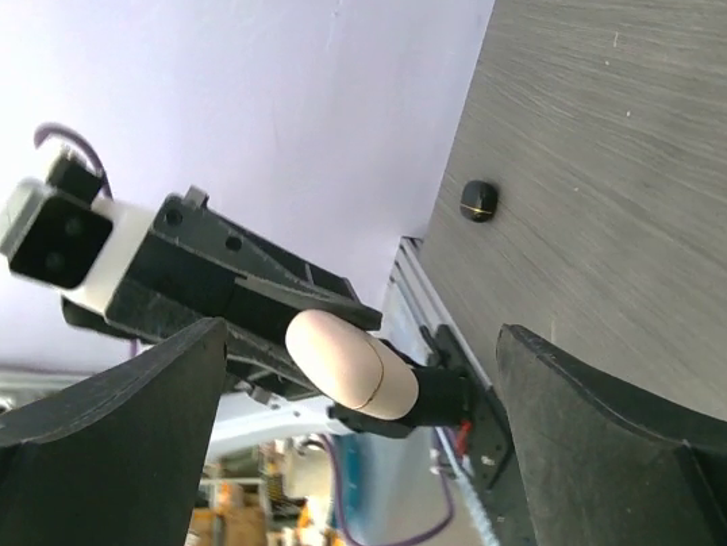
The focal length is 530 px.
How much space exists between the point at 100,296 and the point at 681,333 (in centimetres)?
33.7

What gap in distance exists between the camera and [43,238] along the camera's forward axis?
23.8 centimetres

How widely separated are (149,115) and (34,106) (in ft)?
0.411

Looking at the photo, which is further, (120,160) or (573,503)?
(120,160)

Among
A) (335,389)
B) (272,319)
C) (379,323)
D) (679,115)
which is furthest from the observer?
(679,115)

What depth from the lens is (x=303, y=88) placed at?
680 millimetres

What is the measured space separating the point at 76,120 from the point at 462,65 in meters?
0.494

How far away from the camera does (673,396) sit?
0.331m

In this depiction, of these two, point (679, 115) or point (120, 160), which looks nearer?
point (679, 115)

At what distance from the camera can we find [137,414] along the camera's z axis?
93 mm

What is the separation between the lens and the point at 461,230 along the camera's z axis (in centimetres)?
64.1

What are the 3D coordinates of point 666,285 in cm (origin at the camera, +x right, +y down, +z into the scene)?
(19.9, 0.8, 34.3)

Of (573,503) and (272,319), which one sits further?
(272,319)

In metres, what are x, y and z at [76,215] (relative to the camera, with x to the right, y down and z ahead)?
(-0.134, -0.027, 0.246)

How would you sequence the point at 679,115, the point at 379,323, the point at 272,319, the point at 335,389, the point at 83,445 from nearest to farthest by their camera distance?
the point at 83,445 → the point at 335,389 → the point at 379,323 → the point at 272,319 → the point at 679,115

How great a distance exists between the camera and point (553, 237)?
465 millimetres

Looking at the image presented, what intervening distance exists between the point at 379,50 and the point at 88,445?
0.678m

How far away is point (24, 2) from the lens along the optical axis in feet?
1.845

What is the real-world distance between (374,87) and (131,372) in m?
0.657

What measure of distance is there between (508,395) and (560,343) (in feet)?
1.094

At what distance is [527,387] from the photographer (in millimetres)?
120

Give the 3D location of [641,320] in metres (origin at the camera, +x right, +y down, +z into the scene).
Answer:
(0.192, 0.033, 0.362)

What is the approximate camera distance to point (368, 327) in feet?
0.692
